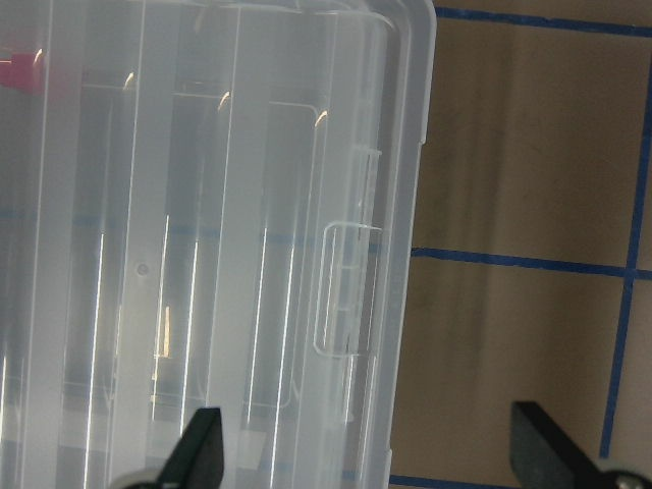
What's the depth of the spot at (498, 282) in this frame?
47.7 centimeters
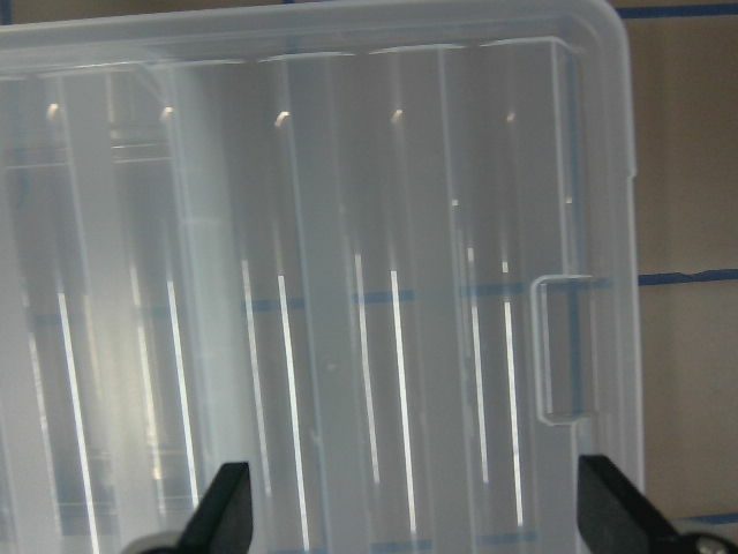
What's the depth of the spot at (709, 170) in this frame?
48.6 centimeters
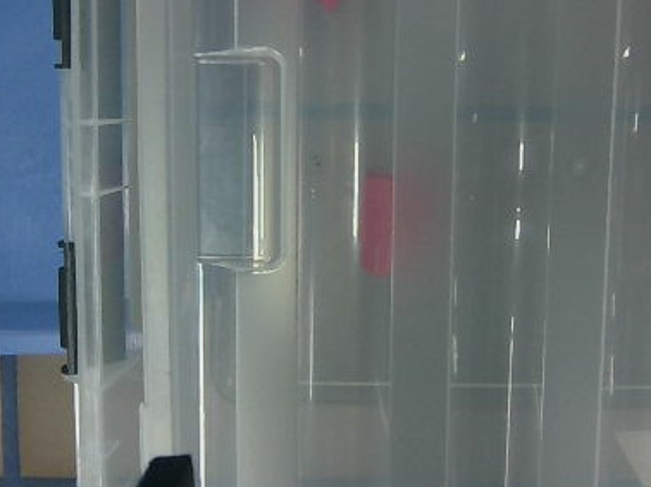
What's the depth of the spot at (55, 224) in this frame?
48.7 centimeters
